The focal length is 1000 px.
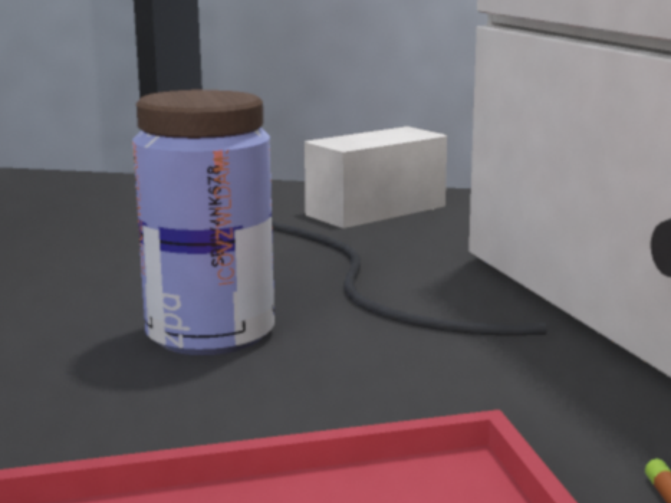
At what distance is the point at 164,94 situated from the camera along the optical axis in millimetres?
516

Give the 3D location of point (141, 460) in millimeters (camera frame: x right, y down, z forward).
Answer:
(-73, 79, 382)

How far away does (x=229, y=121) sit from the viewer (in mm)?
480

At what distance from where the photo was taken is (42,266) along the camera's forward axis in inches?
25.80

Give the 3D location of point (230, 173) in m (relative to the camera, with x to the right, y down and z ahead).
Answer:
(-0.050, -0.038, 0.484)

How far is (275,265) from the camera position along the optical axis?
654 mm

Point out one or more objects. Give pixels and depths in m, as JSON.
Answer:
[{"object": "jar", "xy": [204, 220], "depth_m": 0.487}, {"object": "block", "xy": [374, 176], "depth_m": 0.743}]

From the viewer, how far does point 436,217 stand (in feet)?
2.503

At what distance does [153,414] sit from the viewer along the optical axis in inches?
17.76

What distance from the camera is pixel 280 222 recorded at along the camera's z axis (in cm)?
75.3

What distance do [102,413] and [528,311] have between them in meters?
0.246

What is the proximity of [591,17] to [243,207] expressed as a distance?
19.9cm

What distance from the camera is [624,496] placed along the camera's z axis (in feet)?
1.236
